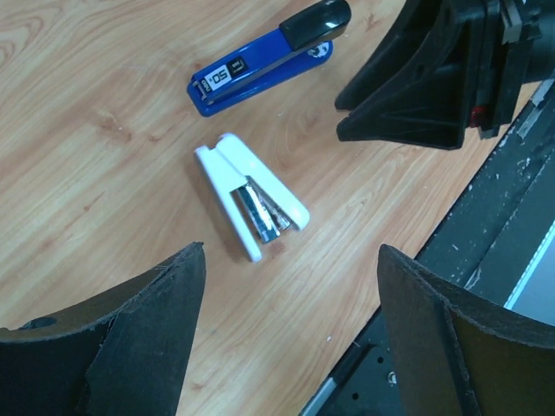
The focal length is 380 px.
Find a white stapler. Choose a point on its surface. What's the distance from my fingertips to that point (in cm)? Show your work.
Where the fingertips would meet: at (290, 253), depth ≈ 14.9 cm
White stapler: at (239, 174), depth ≈ 31.3 cm
Ahead = object depth - fingertip depth = 31.3 - 14.9 = 16.4 cm
Right of the fingertips ≈ -4.4 cm
Down from the fingertips ≈ -4.5 cm
Total distance = √(ahead² + right² + down²) = √(16.4² + (-4.4)² + (-4.5)²) = 17.6 cm
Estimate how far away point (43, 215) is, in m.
0.286
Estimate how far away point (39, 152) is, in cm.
29.0
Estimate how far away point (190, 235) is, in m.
0.321
